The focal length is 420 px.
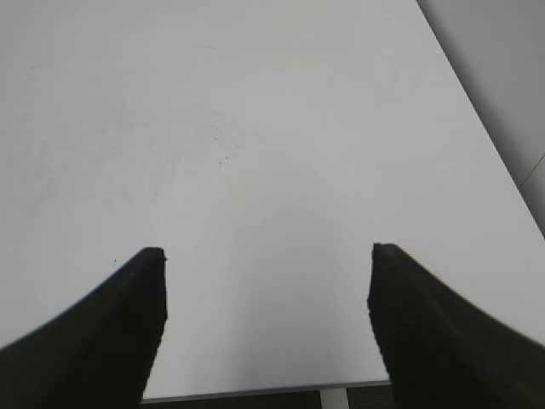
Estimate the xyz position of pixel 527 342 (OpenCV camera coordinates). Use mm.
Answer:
(44, 27, 74)

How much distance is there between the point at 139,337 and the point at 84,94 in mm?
490

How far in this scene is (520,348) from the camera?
7.1 cm

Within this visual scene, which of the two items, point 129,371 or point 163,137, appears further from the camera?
point 163,137

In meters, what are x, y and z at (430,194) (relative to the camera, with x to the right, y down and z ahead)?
(0.164, 0.006, 0.442)

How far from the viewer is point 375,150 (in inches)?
18.81

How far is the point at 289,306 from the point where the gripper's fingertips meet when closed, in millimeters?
255

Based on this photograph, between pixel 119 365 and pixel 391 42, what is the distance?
608 millimetres

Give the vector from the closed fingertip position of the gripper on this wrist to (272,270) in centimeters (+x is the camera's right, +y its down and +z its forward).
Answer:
(-0.1, 4.9, 26.2)

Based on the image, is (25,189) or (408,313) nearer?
(408,313)

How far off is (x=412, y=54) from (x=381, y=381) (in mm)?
441

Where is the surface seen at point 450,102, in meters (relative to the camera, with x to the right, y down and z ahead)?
(0.221, -0.109, 0.530)

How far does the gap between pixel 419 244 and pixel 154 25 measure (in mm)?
476

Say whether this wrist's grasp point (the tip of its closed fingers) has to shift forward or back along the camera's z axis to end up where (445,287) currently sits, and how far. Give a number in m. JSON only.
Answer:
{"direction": "back", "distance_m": 0.027}

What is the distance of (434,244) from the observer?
0.41 m

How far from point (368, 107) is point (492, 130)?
159 millimetres

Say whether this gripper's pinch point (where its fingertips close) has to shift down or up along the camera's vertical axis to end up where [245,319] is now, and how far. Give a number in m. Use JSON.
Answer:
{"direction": "down", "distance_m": 0.085}

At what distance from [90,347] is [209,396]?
282 millimetres

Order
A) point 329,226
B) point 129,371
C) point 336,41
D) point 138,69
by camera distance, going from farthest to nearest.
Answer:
point 336,41
point 138,69
point 329,226
point 129,371

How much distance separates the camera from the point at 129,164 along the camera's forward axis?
453 mm

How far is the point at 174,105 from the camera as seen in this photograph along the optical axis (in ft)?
1.68

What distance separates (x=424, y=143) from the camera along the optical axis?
0.49 m

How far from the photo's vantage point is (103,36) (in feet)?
1.94

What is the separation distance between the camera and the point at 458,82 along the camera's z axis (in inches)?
21.81

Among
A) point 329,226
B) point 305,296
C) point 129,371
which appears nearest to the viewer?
point 129,371

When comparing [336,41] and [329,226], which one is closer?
[329,226]

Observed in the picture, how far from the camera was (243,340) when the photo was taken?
13.58 inches
